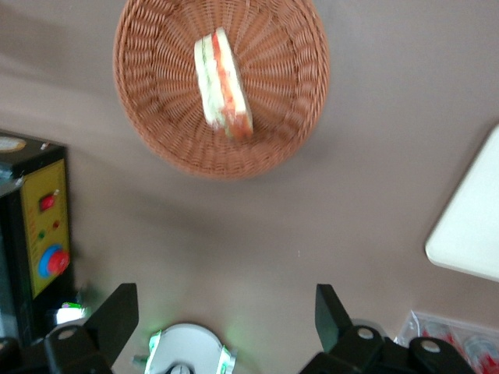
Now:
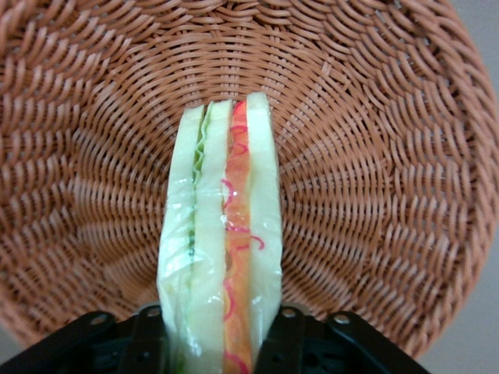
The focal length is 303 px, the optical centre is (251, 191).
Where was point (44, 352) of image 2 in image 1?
on the gripper
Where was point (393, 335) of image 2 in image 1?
[304, 116]
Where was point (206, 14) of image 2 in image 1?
out of view
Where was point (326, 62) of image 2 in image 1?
out of view
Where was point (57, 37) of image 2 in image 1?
out of view
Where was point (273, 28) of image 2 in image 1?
out of view
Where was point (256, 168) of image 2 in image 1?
[221, 51]
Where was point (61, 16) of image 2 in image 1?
out of view
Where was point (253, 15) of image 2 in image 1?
out of view
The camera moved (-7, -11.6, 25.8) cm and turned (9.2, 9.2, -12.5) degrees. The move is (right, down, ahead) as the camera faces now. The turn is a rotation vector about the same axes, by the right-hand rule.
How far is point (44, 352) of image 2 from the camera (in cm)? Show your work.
Match in image 1: it moves with the camera, so can't triangulate
Estimated depth ~ 9.5 cm
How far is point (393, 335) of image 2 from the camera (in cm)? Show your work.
Match in image 1: (304, 116)
Lens distortion: small
Corrected for the turn = (304, 116) rotated by (-9.2, -9.2, 12.5) degrees = (264, 174)
Disparity in y = 174 - 335 = -161 px
Pixels from centre = 174 - 191 = -17 px
Depth = (focal length * move down - pixels from centre * move ahead) / disparity = (303 * (-11.6) - (-17) * 25.8) / (-161) = (-3514.8 - (-438.6)) / (-161) = -3076.2 / (-161) = 19.1 cm
